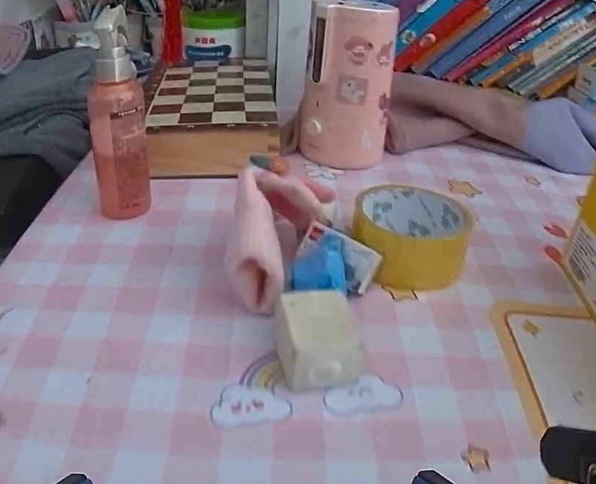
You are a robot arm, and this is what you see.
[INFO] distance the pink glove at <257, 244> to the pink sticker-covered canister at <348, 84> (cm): 24.3
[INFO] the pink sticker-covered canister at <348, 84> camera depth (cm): 49.0
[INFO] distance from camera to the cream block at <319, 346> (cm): 28.3
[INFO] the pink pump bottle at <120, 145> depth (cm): 39.4
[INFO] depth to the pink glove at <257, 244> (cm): 31.1
